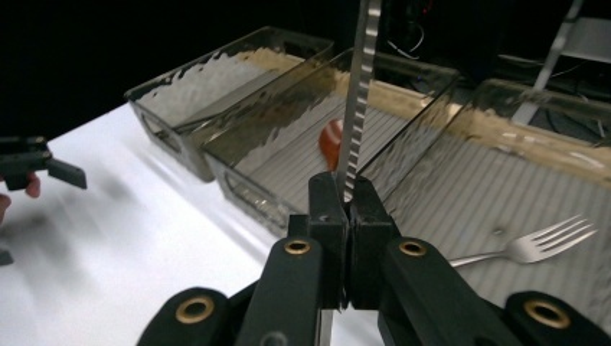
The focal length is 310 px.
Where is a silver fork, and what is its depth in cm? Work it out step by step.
Location: (542, 244)
Edges: (520, 238), (529, 263)
Size in the image = sqrt((529 - 520)^2 + (263 - 238)^2) = 27 px
True size: about 2.2 cm
Depth = focal length * true size / size in the image = 310 * 2.2 / 27 = 25.3 cm
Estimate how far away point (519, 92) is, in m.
0.33
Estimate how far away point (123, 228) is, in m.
0.35
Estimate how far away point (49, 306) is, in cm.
29.3
